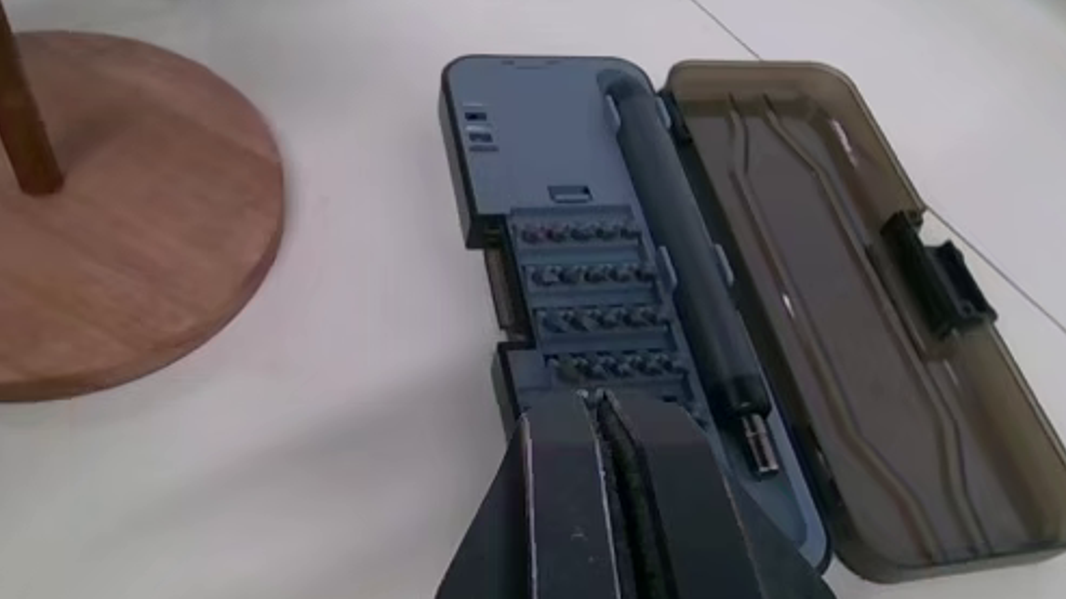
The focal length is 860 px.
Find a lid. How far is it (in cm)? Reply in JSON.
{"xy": [943, 468], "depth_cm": 26.6}
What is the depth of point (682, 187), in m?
0.286
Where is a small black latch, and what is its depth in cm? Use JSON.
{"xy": [952, 303], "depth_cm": 28.6}
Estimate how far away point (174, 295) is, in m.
0.245
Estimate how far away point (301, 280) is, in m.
0.272
